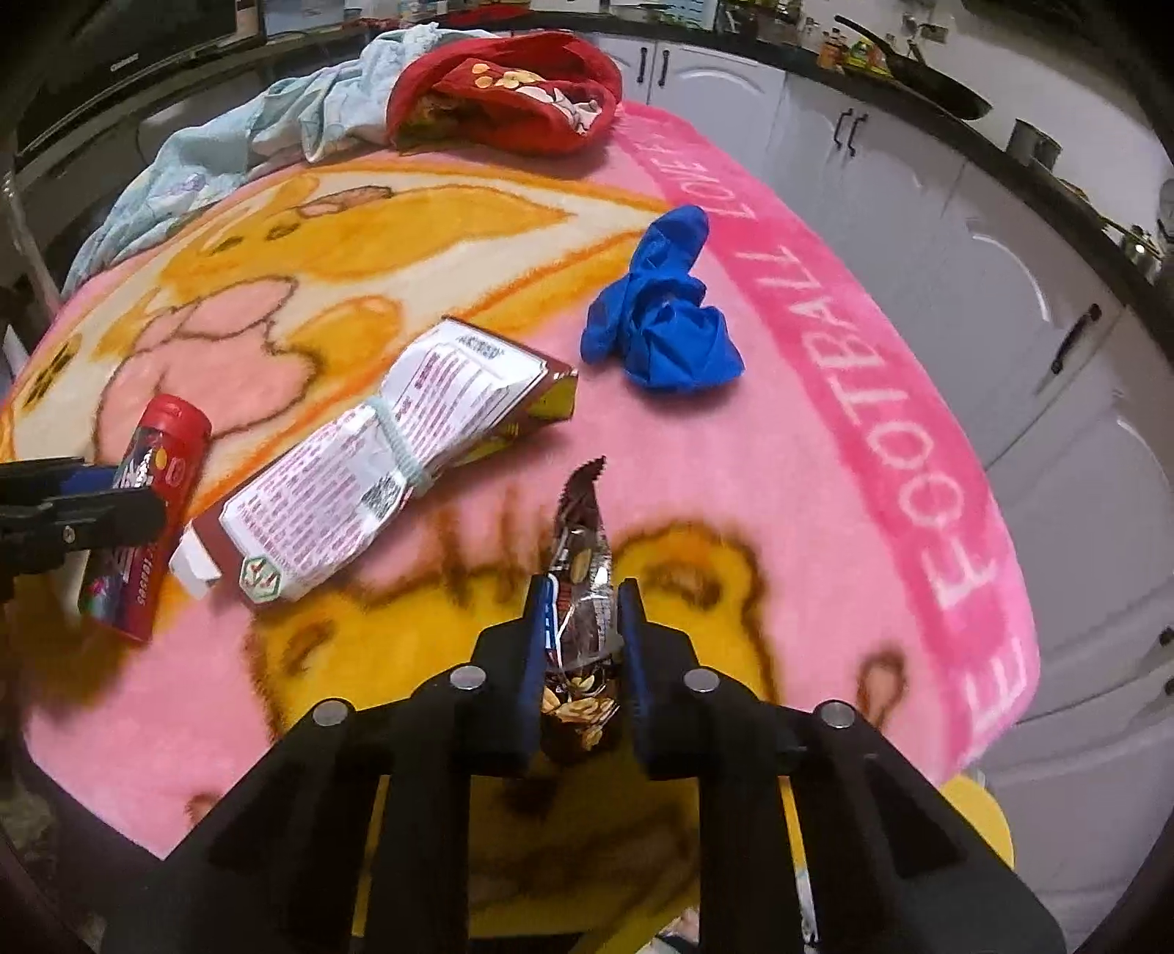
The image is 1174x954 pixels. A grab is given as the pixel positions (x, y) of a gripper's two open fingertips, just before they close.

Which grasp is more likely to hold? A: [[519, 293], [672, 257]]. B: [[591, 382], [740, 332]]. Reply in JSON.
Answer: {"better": "B", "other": "finger_hits_object"}

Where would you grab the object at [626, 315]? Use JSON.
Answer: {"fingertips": [[566, 323], [751, 350]]}

